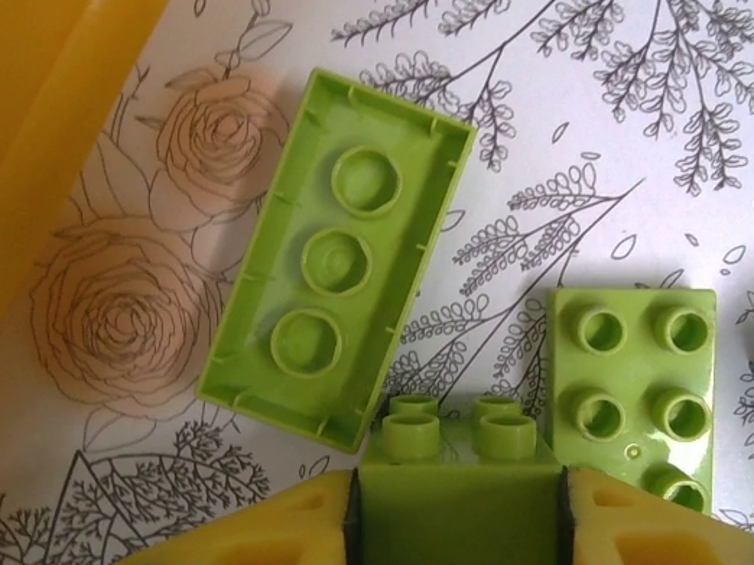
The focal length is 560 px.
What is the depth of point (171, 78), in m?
0.114
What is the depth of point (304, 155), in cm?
10.5
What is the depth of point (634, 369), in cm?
10.7
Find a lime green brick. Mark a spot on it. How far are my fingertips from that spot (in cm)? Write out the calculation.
Where the fingertips would meet: at (457, 501), depth ≈ 9.4 cm
Lime green brick: at (457, 503), depth ≈ 8.6 cm
Forward = object depth - fingertip depth = 8.6 - 9.4 = -0.8 cm
Right of the fingertips ≈ 0.0 cm
Down from the fingertips ≈ -0.3 cm
Distance = √(forward² + right² + down²) = √((-0.8)² + 0.0² + (-0.3)²) = 0.9 cm
